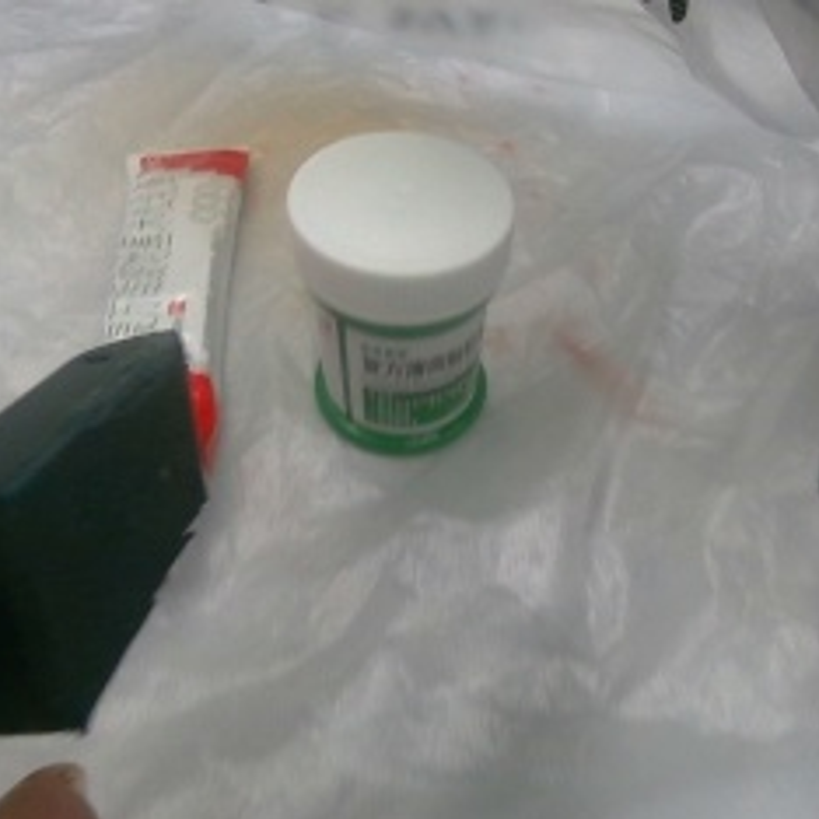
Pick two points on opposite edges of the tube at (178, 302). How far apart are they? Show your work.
True size: about 2.5 cm
Endpoints: (113, 294), (224, 308)
Size in the image = sqrt((224 - 113)^2 + (308 - 294)^2) = 112 px
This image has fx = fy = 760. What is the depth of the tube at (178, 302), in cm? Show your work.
Distance = focal length * true size / size in the image = 760 * 2.5 / 112 = 17.0 cm
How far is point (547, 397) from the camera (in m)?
0.178
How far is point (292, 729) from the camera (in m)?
0.130
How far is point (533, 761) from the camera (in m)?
0.131
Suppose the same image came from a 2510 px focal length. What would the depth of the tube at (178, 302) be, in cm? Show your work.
Distance = focal length * true size / size in the image = 2510 * 2.5 / 112 = 56.0 cm
